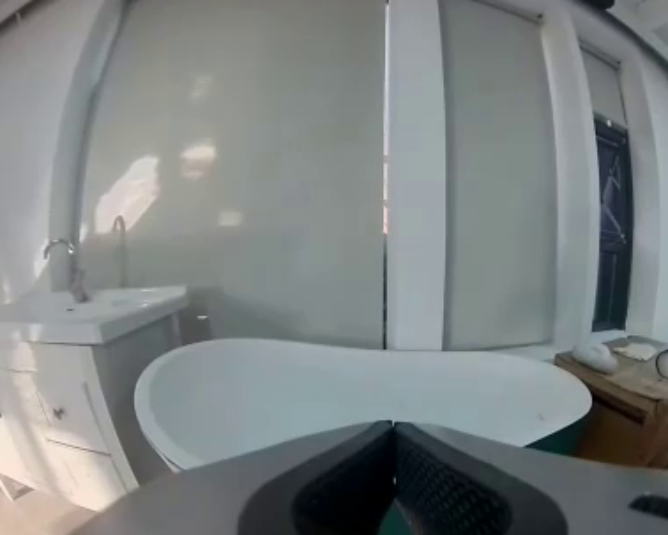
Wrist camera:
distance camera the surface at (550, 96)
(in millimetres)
1142
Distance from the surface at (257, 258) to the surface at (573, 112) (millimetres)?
1821
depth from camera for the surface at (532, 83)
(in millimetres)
1136
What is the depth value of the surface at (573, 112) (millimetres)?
1016
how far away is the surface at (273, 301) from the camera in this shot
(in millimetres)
1175
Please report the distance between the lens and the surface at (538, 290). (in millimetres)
1178
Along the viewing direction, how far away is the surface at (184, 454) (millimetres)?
343
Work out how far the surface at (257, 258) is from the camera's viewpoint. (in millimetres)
1167
